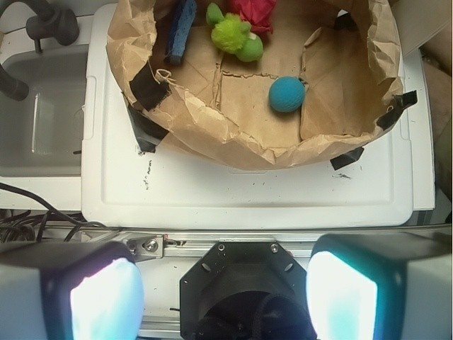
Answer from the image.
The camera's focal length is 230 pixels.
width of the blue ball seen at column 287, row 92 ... 1.5 inches
